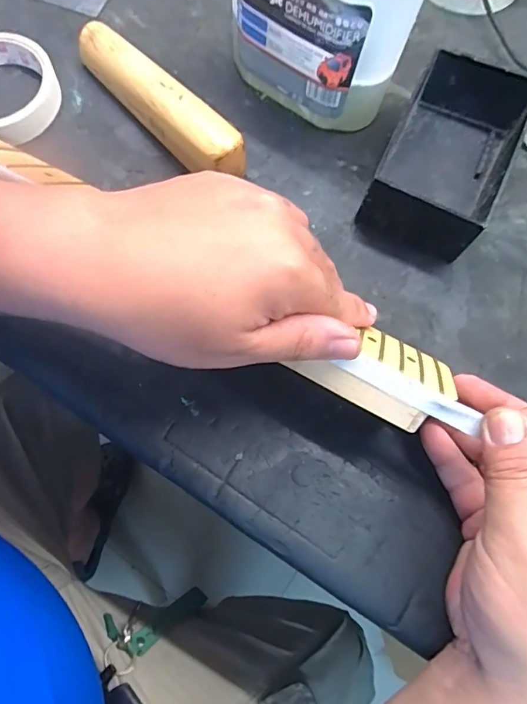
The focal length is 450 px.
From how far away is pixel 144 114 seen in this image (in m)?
0.336

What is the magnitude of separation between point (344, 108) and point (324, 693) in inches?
19.70

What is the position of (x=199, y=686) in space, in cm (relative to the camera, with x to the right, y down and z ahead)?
(-6.1, 32.0, 39.8)

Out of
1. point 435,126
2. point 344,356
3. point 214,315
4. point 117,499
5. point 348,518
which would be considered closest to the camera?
point 214,315

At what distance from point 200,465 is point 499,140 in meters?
0.319

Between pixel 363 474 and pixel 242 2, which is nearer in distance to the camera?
pixel 363 474

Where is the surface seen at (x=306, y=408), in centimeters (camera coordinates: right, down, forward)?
(2.6, 3.7, 29.0)

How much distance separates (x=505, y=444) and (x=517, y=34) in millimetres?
366

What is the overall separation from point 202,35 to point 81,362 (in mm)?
293

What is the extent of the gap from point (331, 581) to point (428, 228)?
228mm

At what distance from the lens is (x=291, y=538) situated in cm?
26.0

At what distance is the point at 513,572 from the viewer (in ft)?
0.636

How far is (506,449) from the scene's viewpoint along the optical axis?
8.76 inches

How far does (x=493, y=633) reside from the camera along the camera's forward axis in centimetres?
19.3

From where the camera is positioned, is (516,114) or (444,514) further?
(516,114)

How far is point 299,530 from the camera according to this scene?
26.1 centimetres

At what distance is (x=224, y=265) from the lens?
0.647 ft

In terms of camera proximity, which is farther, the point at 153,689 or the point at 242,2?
the point at 153,689

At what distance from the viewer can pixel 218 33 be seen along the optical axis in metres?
0.396

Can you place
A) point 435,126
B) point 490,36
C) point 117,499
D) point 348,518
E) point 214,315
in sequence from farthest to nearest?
1. point 117,499
2. point 490,36
3. point 435,126
4. point 348,518
5. point 214,315

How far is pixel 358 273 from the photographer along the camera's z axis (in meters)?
0.321

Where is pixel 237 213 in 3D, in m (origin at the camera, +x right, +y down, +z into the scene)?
(-0.013, -0.060, 0.208)

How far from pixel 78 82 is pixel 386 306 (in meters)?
0.297
